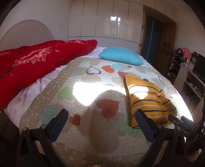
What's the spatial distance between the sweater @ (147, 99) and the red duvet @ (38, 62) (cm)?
approx. 60.0 cm
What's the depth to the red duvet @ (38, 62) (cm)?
approx. 36.2 cm
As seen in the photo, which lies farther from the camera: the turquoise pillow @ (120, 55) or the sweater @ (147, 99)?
the turquoise pillow
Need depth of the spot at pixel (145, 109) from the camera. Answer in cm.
approx. 21.1 cm
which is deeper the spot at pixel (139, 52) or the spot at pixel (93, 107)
the spot at pixel (139, 52)
